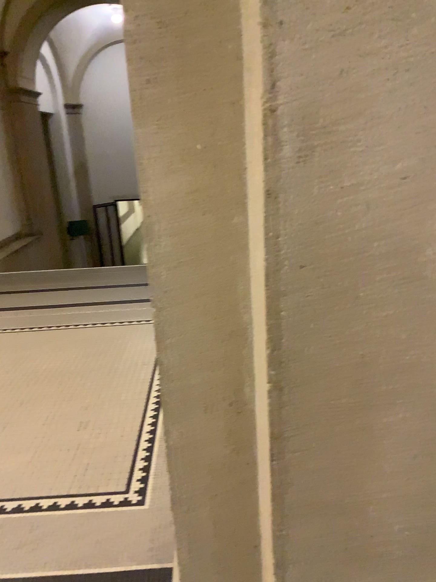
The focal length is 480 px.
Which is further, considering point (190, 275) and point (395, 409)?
point (190, 275)

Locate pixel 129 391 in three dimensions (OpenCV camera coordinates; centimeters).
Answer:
(-57, 70, 316)

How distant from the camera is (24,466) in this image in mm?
2463

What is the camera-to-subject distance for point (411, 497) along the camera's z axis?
795mm

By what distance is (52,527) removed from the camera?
2051 mm

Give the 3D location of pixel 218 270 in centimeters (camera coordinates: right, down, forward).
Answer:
(0, -2, 86)

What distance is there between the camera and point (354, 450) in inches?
30.0

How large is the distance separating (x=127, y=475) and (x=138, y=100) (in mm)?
1967

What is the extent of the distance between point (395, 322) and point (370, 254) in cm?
11

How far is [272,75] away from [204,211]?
0.27 meters

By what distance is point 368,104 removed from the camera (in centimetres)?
61

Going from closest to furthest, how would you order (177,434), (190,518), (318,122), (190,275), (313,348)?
(318,122) → (313,348) → (190,275) → (177,434) → (190,518)

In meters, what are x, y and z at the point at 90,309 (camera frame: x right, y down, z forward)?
(-1.25, 0.24, 4.75)

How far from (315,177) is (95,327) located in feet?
12.8

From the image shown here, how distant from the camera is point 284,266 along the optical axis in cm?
68

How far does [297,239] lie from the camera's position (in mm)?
661

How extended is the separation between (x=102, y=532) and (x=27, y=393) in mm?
1468

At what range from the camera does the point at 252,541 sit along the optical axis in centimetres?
102

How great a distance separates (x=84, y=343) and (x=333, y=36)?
3.71m

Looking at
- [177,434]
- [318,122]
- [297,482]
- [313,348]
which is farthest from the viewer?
[177,434]

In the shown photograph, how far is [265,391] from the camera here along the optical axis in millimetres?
825

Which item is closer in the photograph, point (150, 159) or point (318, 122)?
point (318, 122)

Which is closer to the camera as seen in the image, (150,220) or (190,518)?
(150,220)
